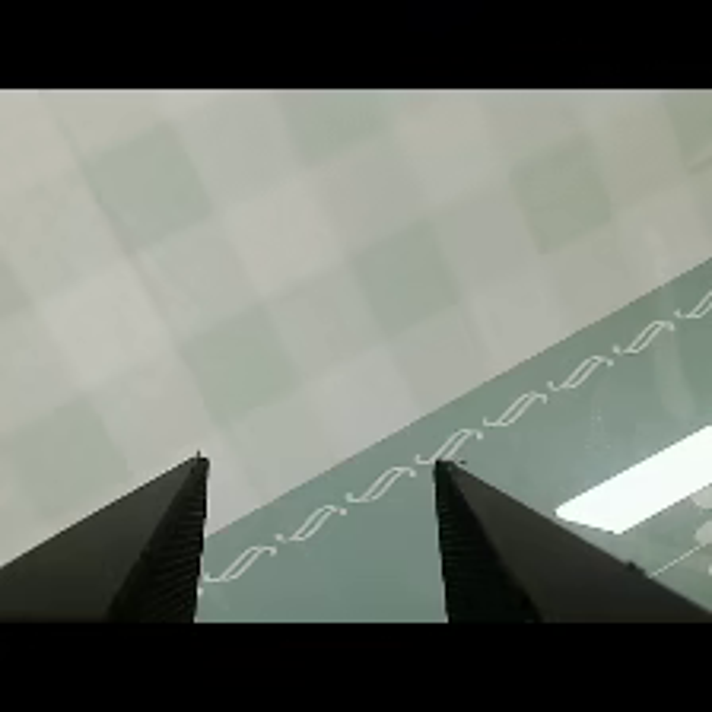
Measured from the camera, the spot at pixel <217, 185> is 0.297m away.
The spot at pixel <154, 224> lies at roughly 0.294m from the camera.
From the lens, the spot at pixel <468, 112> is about 0.314m away.
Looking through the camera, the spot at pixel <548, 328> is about 0.342m away.
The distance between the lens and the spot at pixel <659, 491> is 0.373m.
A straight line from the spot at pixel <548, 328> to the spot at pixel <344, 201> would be 0.109m long.
